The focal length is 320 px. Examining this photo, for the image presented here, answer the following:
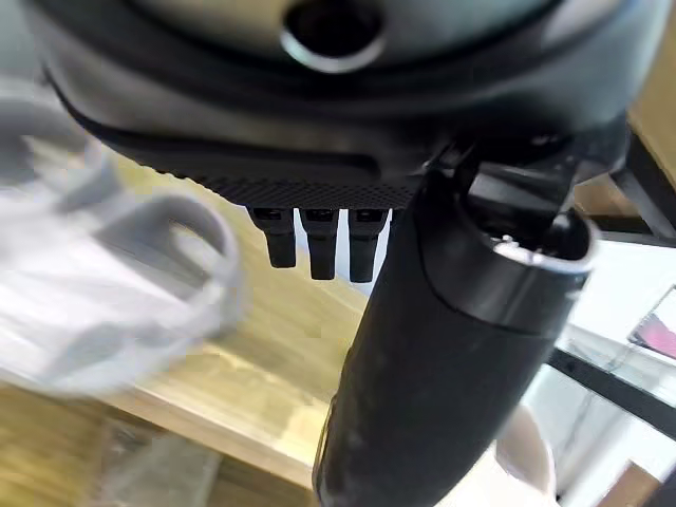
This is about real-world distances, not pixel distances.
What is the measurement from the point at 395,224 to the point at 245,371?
0.16 meters

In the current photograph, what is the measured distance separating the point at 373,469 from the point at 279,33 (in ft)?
0.29

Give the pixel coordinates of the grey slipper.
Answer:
(117, 284)

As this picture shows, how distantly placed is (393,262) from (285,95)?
0.03m

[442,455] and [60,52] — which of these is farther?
[442,455]

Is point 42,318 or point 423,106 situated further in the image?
point 42,318

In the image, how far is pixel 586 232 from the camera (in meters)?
0.05

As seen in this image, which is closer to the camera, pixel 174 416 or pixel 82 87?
pixel 82 87

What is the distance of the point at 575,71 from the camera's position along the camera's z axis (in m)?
0.04

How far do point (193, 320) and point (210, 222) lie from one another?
6.8 centimetres

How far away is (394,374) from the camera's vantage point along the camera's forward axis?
0.07 meters

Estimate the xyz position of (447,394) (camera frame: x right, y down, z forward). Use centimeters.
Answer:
(1.8, 2.5, 6.2)

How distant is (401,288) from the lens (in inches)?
2.37

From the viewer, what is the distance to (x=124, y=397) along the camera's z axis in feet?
0.44

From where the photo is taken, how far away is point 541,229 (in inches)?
2.14

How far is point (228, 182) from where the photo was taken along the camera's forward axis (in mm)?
72

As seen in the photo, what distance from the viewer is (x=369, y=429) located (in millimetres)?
74

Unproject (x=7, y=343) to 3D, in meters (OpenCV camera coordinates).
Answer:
(-0.120, 0.027, 0.109)
